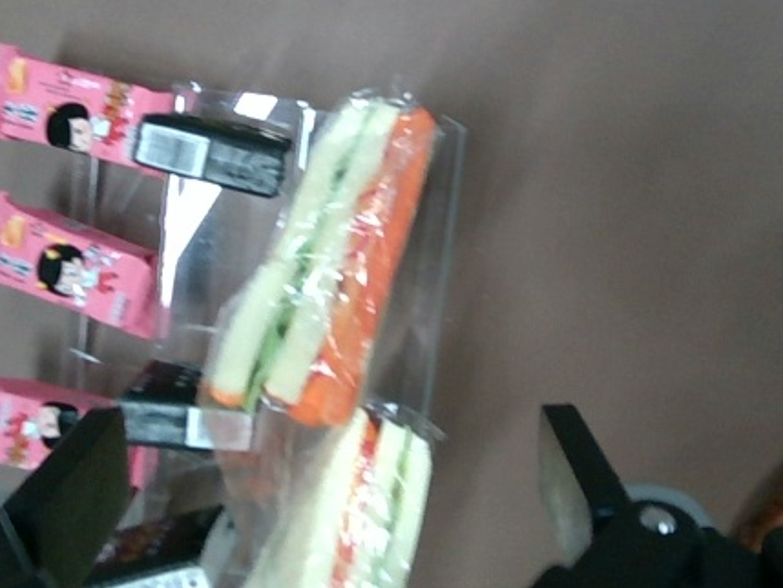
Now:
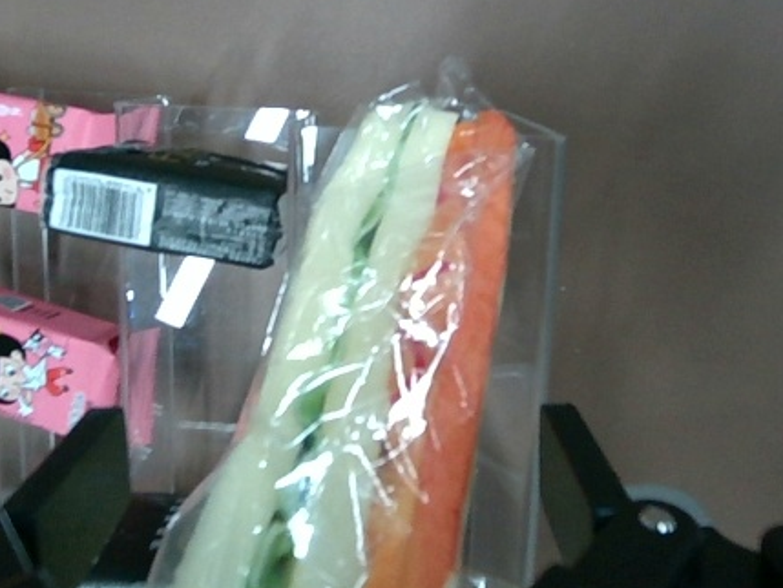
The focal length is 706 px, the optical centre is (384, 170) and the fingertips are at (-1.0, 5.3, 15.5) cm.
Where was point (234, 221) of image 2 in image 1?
[256, 166]
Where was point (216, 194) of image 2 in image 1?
[245, 147]
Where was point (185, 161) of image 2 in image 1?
[226, 125]
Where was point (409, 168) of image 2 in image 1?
[369, 137]
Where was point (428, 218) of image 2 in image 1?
[377, 166]
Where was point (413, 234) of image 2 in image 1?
[367, 173]
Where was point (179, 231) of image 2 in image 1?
[221, 169]
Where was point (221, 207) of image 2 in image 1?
[248, 156]
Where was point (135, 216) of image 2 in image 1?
[193, 158]
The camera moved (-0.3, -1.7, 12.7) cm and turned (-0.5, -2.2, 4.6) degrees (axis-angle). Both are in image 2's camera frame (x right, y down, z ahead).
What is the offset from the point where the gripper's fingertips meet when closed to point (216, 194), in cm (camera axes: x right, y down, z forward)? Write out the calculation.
Same point in image 1: (245, 147)
Lens distortion: small
Without the rotation = (245, 147) rotated by (0.5, 2.2, -4.6) degrees = (271, 151)
Parallax in x = 271 − 216 = 55 px
Pixels from centre = 271 − 384 = -113 px
Depth = (focal length × move right − pixels from centre × move ahead) ÷ parallax = (706 × (-0.3) − (-113) × 12.7) ÷ 55 = (-211.8 − (-1435.1)) ÷ 55 = 1223.3 ÷ 55 = 22.2 cm
Right of the camera = (x − centre x) × depth ÷ focal length = (216 − 384) × 22.2 ÷ 706 = -5.3 cm
Down from the camera = (y − centre y) × depth ÷ focal length = (194 − 170) × 22.2 ÷ 706 = 0.8 cm
Offset = (right, down, depth) − fingertips = (-5.3, 0.8, 22.2) − (-1.0, 5.3, 15.5) = (-4.3, -4.5, 6.7) cm
Would the fingertips close on that exact spot? no
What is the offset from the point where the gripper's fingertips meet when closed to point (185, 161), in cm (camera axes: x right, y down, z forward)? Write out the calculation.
Same point in image 1: (226, 125)
Lens distortion: small
Without the rotation = (226, 125) rotated by (0.5, 2.2, -4.6) degrees = (251, 131)
Parallax in x = 251 − 185 = 66 px
Pixels from centre = 251 − 384 = -133 px
Depth = (focal length × move right − pixels from centre × move ahead) ÷ parallax = (706 × (-0.3) − (-133) × 12.7) ÷ 66 = (-211.8 − (-1689.1)) ÷ 66 = 1477.3 ÷ 66 = 22.4 cm
Right of the camera = (x − centre x) × depth ÷ focal length = (185 − 384) × 22.4 ÷ 706 = -6.3 cm
Down from the camera = (y − centre y) × depth ÷ focal length = (161 − 170) × 22.4 ÷ 706 = -0.3 cm
Offset = (right, down, depth) − fingertips = (-6.3, -0.3, 22.4) − (-1.0, 5.3, 15.5) = (-5.3, -5.6, 6.9) cm
Would the fingertips close on that exact spot? no
